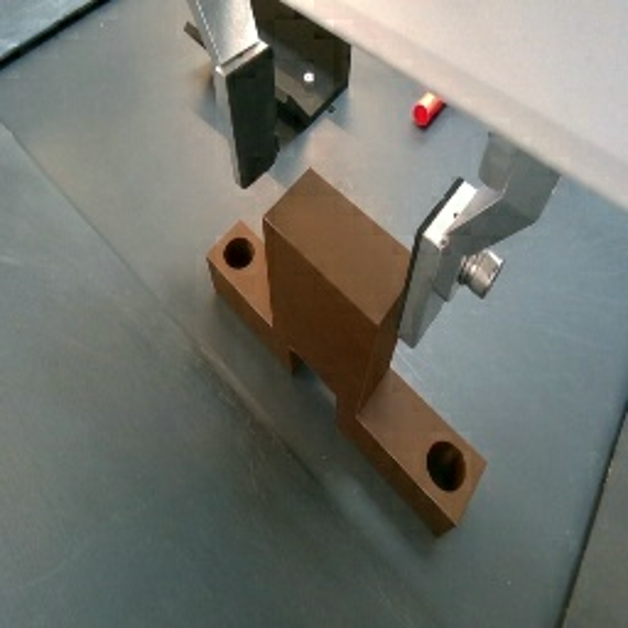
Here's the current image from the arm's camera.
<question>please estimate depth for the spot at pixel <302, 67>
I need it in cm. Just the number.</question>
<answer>35.3</answer>
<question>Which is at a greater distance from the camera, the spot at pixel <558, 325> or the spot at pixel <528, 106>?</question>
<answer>spot at pixel <558, 325></answer>
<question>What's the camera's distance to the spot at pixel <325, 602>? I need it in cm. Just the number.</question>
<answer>16.3</answer>
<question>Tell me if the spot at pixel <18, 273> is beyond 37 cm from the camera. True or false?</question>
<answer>false</answer>
